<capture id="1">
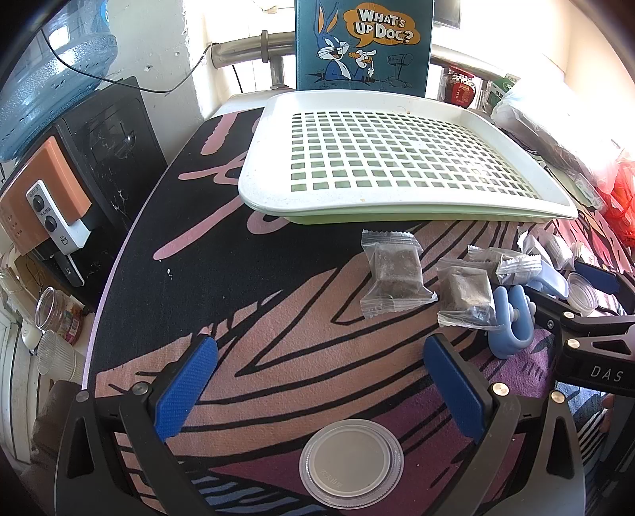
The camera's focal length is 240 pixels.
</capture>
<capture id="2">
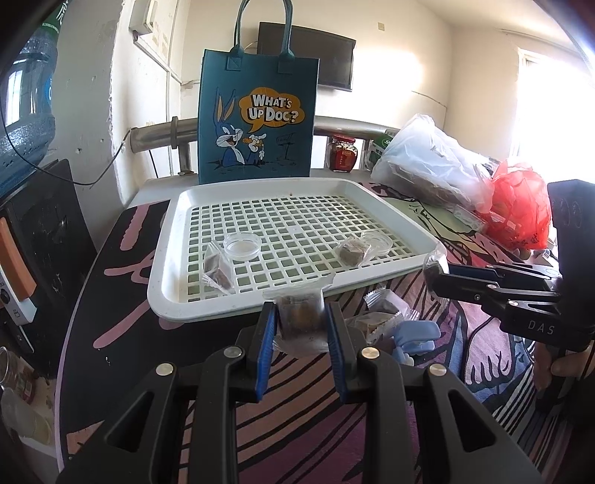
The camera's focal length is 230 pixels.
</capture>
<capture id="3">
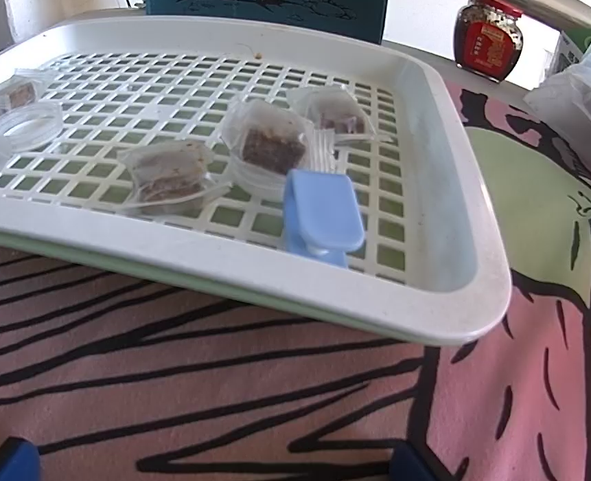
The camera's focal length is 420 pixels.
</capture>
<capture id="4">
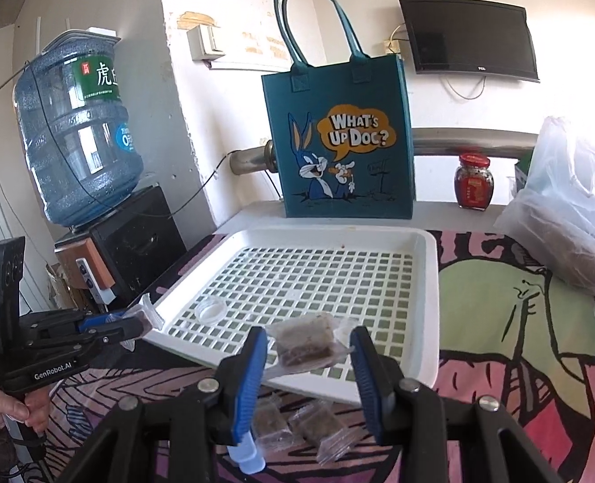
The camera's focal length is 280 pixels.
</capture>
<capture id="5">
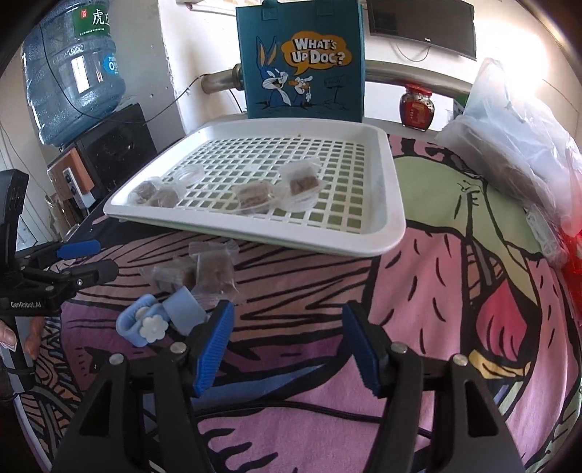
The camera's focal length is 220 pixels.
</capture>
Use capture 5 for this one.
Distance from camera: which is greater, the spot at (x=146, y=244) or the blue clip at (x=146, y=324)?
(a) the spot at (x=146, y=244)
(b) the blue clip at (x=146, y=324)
a
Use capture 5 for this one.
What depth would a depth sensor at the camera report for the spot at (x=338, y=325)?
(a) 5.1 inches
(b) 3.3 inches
a
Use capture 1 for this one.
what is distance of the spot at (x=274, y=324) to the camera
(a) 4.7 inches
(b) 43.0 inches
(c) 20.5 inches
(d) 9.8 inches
a
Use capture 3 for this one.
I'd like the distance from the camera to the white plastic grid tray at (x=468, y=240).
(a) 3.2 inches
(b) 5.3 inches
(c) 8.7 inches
b
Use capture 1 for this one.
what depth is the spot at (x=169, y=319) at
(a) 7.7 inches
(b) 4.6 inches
b
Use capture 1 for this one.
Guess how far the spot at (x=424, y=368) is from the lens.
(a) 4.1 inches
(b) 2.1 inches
a
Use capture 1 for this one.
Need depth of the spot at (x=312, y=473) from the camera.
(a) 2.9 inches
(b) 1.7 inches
a
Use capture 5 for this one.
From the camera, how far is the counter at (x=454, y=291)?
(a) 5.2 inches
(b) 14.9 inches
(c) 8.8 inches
a
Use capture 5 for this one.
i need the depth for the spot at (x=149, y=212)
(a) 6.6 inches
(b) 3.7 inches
a
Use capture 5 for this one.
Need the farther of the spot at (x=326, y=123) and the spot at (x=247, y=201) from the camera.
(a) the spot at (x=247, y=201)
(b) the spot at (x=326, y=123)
b
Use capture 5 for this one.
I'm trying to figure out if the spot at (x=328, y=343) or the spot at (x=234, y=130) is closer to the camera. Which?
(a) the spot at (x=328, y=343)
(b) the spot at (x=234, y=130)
a
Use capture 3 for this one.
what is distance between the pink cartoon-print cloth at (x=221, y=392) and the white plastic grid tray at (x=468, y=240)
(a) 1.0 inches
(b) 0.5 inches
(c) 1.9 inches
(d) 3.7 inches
d
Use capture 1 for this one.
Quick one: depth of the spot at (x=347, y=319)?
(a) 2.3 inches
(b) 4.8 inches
b
